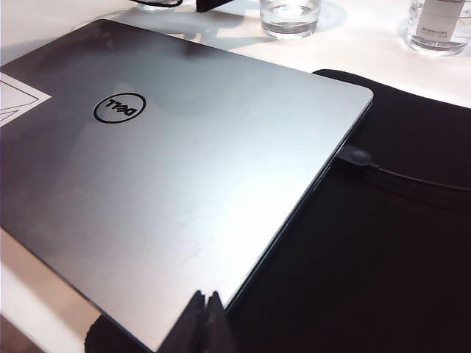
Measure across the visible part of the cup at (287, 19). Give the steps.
Actual span ≈ 6.2 cm
Edge pixels: (261, 19), (317, 19)
Span in the image = 317 - 261 = 56 px
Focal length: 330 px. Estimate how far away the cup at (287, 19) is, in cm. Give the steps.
Depth = focal length × actual span / span in the image = 330 × 6.2 / 56 = 36.5 cm
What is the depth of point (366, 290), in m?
0.17
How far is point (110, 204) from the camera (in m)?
0.20
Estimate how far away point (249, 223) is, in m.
0.18
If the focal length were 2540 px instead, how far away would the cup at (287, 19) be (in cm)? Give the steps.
Depth = focal length × actual span / span in the image = 2540 × 6.2 / 56 = 281.2 cm
